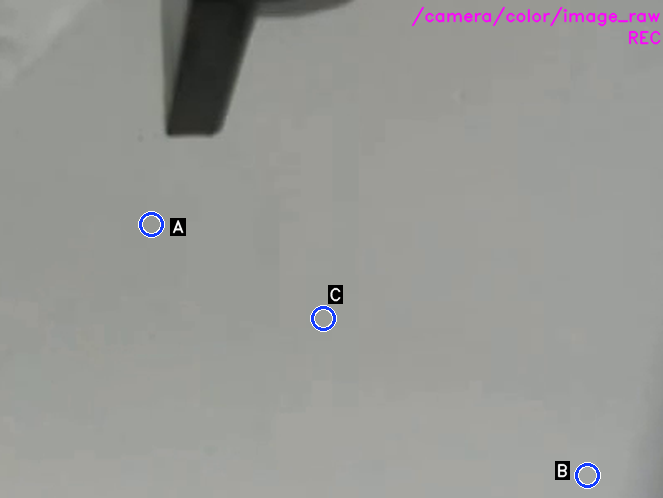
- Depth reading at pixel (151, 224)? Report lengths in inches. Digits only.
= 10.6
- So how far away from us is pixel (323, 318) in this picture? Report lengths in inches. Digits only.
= 11.2
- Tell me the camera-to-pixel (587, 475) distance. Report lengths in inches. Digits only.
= 12.2
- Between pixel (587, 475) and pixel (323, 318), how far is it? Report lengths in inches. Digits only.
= 3.0
